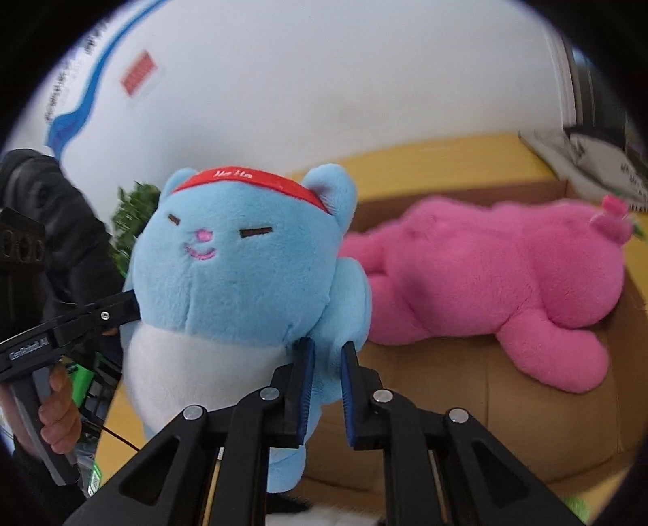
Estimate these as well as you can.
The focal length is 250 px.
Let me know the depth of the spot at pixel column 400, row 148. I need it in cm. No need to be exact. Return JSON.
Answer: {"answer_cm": 65}
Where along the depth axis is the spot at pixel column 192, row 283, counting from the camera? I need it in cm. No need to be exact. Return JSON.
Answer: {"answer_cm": 9}
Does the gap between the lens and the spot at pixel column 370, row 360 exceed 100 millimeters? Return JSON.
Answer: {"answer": true}
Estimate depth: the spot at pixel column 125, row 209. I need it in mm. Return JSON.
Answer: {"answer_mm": 911}
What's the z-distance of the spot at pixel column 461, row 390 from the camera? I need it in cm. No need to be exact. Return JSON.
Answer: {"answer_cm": 19}
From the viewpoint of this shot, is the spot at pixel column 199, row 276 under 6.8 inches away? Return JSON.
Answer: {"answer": true}
